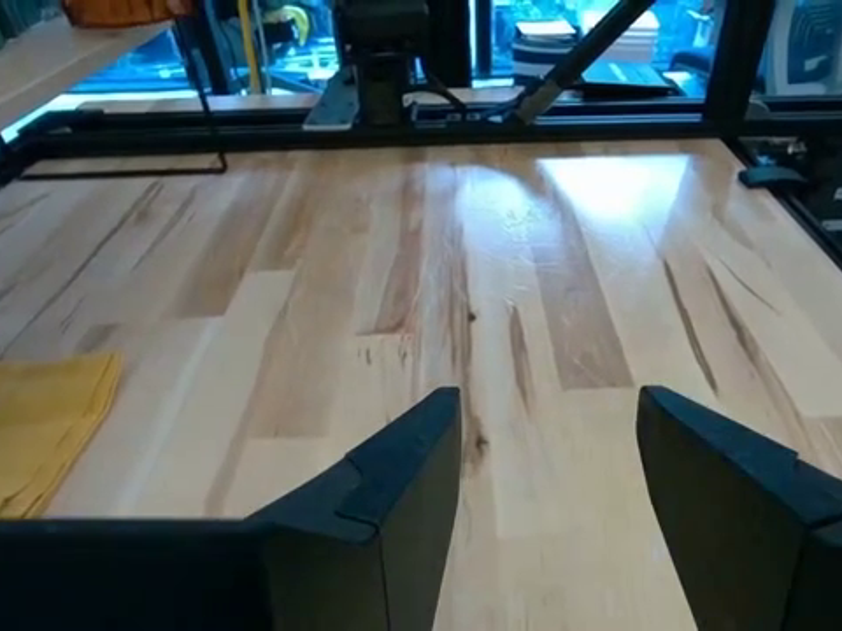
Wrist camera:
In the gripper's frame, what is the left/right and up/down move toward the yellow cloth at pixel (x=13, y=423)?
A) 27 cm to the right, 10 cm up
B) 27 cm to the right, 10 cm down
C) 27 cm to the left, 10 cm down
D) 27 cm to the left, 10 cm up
C
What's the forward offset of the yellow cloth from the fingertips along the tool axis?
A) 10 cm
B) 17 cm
B
